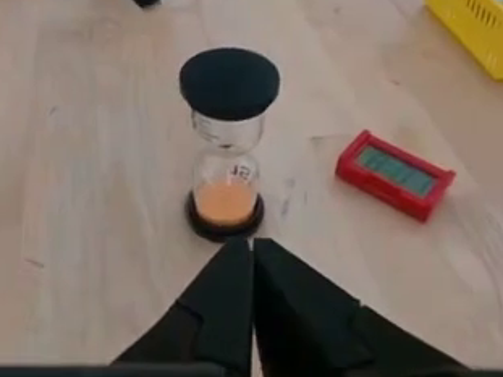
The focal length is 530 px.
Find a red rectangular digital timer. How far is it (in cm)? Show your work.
Position in the image: (377, 167)
Edges: (345, 150), (440, 198)
Apparent span = sqrt((440 - 345)^2 + (198 - 150)^2) = 106 px
True span ≈ 6.2 cm
Depth = focal length * true span / apparent span = 530 * 6.2 / 106 = 31.0 cm
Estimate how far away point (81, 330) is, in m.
0.261
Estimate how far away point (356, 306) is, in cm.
7.3
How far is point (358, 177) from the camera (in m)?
0.323
